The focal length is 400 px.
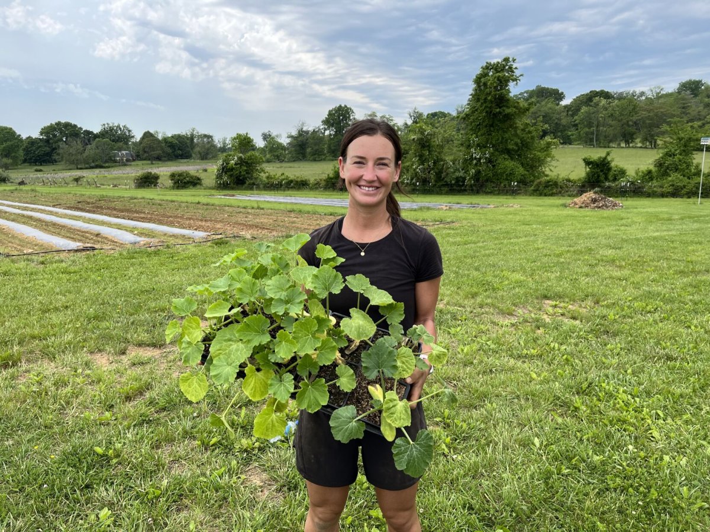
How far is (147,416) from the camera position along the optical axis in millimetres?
2848

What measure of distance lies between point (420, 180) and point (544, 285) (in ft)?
98.0

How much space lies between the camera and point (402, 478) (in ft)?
4.79

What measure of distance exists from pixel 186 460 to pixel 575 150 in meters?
69.7

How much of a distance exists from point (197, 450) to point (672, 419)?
3214 millimetres

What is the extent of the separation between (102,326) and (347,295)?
12.7 ft

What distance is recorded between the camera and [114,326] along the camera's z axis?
432cm

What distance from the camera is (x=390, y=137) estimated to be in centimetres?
157

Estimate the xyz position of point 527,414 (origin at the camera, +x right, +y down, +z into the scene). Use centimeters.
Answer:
(123, 106, 288)

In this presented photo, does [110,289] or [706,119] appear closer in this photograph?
[110,289]

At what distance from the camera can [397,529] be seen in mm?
1622

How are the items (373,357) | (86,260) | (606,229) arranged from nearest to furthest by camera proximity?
(373,357)
(86,260)
(606,229)

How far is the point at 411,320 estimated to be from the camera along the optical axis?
1.69 m

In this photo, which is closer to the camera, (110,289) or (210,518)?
(210,518)

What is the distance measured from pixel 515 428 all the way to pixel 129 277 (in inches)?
236

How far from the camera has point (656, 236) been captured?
10172 mm

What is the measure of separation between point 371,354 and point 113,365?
3.33 metres

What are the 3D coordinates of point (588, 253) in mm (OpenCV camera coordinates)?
(4774, -260, 8242)

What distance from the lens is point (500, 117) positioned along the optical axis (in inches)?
1356

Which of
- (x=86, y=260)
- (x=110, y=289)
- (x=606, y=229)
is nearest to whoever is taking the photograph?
(x=110, y=289)

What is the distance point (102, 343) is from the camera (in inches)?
154

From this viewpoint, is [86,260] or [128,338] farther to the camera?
[86,260]

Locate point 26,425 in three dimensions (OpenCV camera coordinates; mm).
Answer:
(-2206, 1072, 2709)
